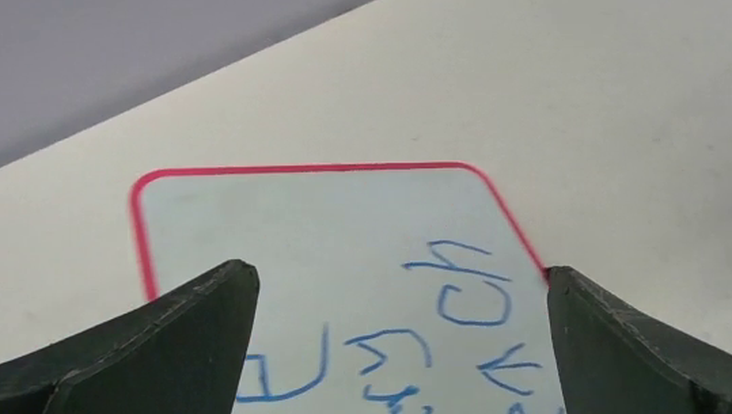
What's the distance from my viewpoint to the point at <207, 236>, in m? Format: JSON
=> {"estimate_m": 0.362}
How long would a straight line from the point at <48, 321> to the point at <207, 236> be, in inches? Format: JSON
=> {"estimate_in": 10.0}
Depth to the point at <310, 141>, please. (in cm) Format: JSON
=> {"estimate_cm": 58.6}
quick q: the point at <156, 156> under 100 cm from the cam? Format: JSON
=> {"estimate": true}
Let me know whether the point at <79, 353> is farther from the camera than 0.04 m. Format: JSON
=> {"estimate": true}
